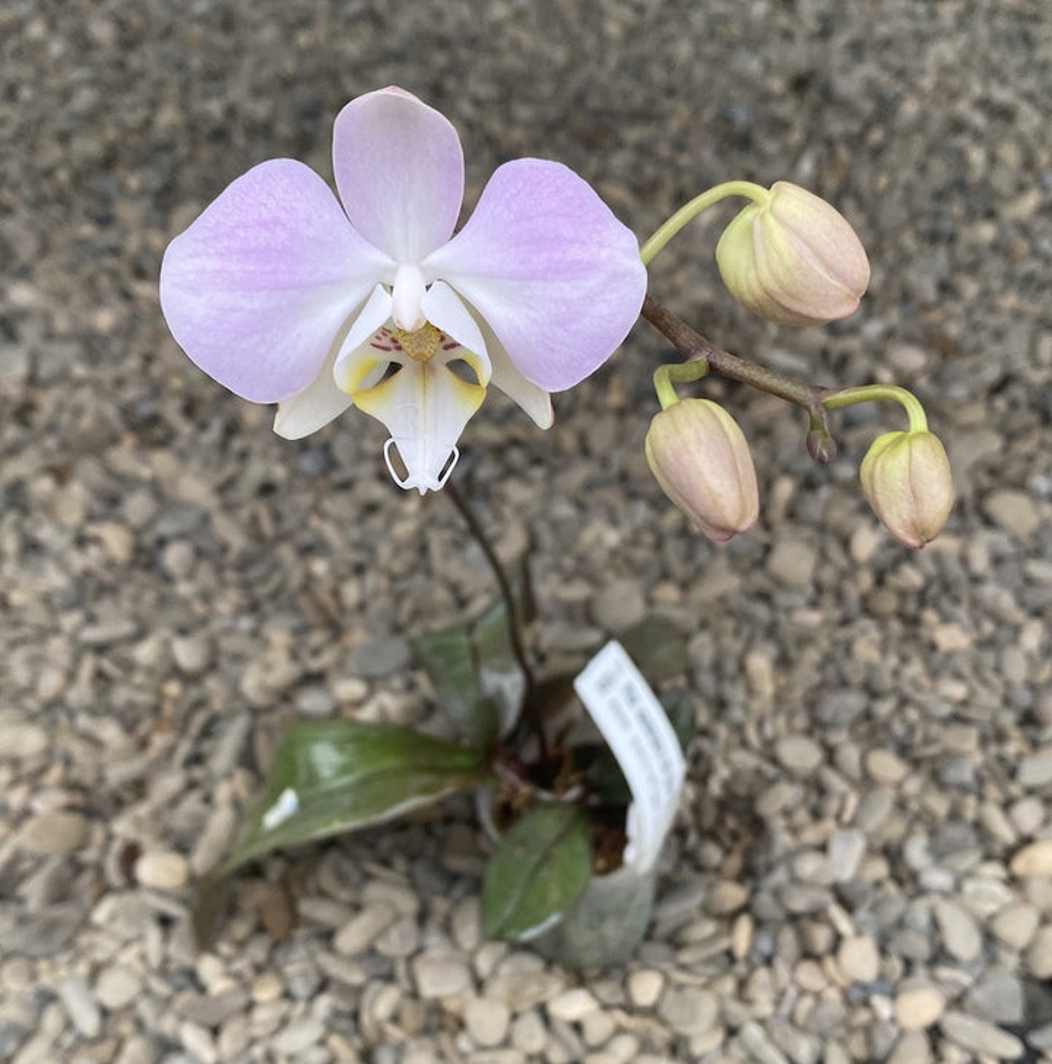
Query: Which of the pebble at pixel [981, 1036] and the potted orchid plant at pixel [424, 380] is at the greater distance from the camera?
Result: The pebble
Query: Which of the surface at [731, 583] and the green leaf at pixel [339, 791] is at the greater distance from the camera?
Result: The surface at [731, 583]
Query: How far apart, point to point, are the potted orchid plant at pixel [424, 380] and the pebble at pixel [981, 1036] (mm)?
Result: Approximately 235 mm
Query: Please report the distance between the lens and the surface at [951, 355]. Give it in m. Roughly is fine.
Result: Approximately 0.64 m
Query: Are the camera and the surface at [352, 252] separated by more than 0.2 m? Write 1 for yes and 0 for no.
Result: 1
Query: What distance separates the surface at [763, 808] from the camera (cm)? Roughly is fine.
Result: Approximately 53 cm
